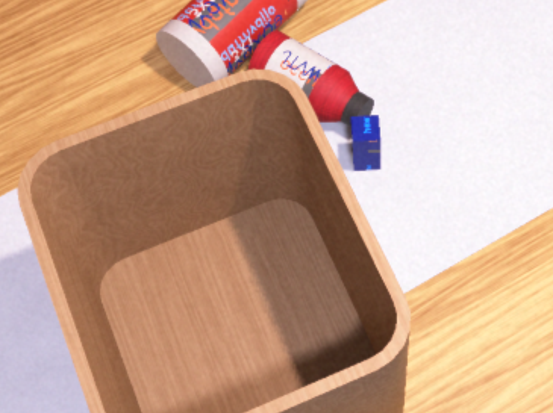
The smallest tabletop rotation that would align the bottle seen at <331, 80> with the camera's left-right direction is 37 degrees.
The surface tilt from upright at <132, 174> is 0 degrees.
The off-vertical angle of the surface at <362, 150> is 0 degrees.
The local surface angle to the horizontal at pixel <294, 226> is 0 degrees.
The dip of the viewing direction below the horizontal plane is 63 degrees.
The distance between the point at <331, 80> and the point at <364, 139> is 6 cm.
